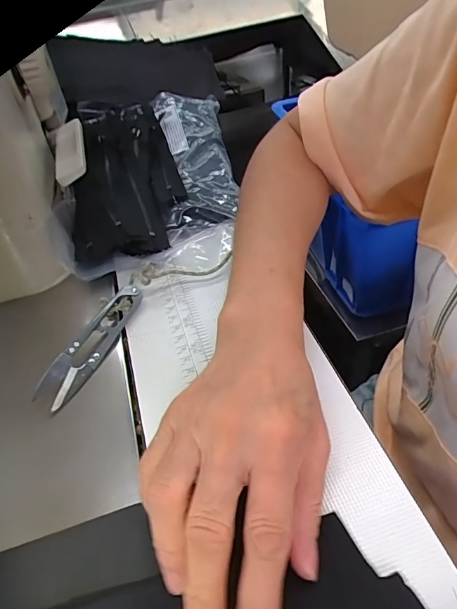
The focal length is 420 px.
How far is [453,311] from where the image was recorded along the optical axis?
21.5 cm

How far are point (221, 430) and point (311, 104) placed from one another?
24.8 centimetres

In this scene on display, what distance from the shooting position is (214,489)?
164 mm

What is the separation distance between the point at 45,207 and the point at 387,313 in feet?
1.56

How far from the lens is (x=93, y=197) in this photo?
380 millimetres

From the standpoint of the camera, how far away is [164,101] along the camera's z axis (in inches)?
19.14

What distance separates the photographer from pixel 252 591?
16.0 centimetres

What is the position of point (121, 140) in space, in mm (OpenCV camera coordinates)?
(-111, -170, 433)

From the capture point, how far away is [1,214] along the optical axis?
293 millimetres

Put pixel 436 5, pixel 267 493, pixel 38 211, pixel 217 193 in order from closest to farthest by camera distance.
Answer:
pixel 267 493, pixel 436 5, pixel 38 211, pixel 217 193

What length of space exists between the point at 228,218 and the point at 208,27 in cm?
68.9

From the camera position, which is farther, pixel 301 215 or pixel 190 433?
pixel 301 215

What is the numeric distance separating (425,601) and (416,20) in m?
0.30

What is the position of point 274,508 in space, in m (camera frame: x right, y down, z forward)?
(0.018, 0.079, 0.162)

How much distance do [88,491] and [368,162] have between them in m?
0.34

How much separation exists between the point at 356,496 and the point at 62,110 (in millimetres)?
465

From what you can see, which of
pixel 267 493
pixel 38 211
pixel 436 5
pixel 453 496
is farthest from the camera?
pixel 38 211

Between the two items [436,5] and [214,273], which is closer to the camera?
[436,5]

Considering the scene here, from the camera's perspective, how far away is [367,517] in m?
0.19

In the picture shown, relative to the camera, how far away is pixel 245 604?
0.16m

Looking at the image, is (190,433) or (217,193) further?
(217,193)

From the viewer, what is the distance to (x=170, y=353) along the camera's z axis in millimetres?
277

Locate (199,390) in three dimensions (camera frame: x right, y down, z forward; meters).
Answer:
(-0.014, 0.042, 0.202)
